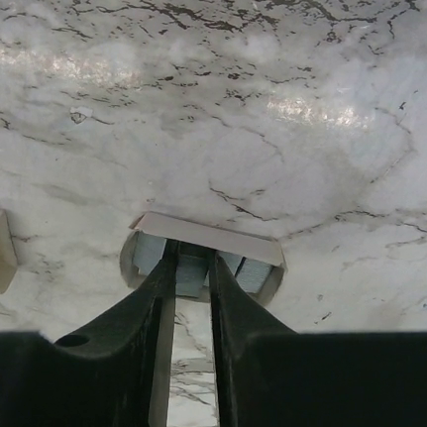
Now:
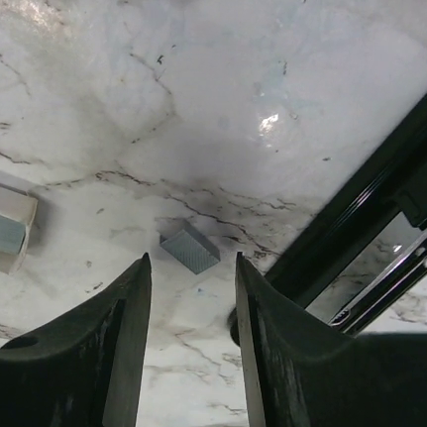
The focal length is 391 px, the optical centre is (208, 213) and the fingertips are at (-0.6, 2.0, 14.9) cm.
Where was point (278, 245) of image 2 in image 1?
out of view
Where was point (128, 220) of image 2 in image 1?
[360, 252]
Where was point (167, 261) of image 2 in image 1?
[395, 282]
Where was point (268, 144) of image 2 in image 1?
out of view
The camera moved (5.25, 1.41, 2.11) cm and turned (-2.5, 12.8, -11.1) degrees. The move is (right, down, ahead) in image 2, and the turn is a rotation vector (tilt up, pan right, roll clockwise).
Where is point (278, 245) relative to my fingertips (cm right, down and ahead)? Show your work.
Match in image 1: out of view, so can't triangulate
Depth by eye ≈ 15.9 cm
Right of the camera = (x − centre x) × depth ÷ focal length = (278 − 208) × 15.9 ÷ 391 = 2.8 cm
Down from the camera = (y − centre y) × depth ÷ focal length = (245 − 213) × 15.9 ÷ 391 = 1.3 cm
From the fingertips = (right, down, depth) − fingertips = (2.8, 1.3, 15.9) − (-0.6, 2.0, 14.9) = (3.4, -0.7, 1.0) cm
Between the fingers? maybe
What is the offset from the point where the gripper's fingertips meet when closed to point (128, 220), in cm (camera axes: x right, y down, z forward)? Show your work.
Match in image 1: (360, 252)
Lens distortion: small
Corrected for the turn = (360, 252) rotated by (2.5, -12.8, 11.1) degrees = (258, 252)
Parallax in x = 258 − 128 = 130 px
Pixels from centre = 258 − 208 = 50 px
Depth = (focal length × move right − pixels from centre × move ahead) ÷ parallax = (391 × 5.25 − 50 × 2.11) ÷ 130 = (2052.75 − 105.5) ÷ 130 = 1947.25 ÷ 130 = 15.0 cm
Right of the camera = (x − centre x) × depth ÷ focal length = (128 − 208) × 15.0 ÷ 391 = -3.1 cm
Down from the camera = (y − centre y) × depth ÷ focal length = (220 − 213) × 15.0 ÷ 391 = 0.3 cm
From the fingertips = (right, down, depth) − fingertips = (-3.1, 0.3, 15.0) − (-0.6, 2.0, 14.9) = (-2.5, -1.7, 0.1) cm
Between the fingers? maybe
